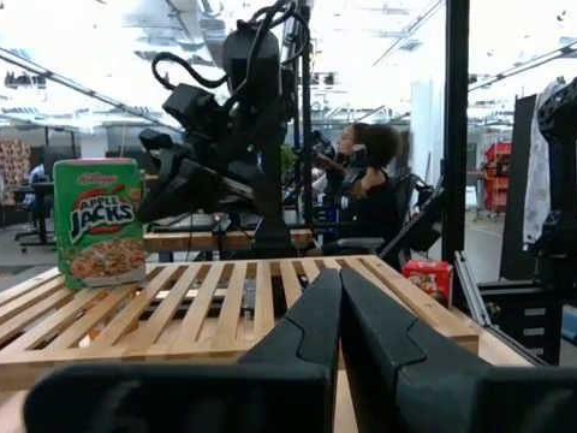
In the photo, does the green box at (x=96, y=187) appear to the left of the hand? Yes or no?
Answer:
Yes
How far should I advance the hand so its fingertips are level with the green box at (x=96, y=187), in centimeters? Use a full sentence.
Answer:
In the pointing direction, the distance still to close between the jaws and the green box at (x=96, y=187) is 26.8 cm.
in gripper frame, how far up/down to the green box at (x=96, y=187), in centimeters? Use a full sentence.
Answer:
For the arm to point straight at the green box at (x=96, y=187), its up/down shift in the tool frame is 4.3 cm down.
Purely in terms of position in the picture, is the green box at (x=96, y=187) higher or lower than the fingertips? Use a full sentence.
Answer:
In the picture, the green box at (x=96, y=187) appears higher than the fingertips.
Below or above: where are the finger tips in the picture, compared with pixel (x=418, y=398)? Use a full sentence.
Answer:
The finger tips appear above pixel (x=418, y=398) in the picture.
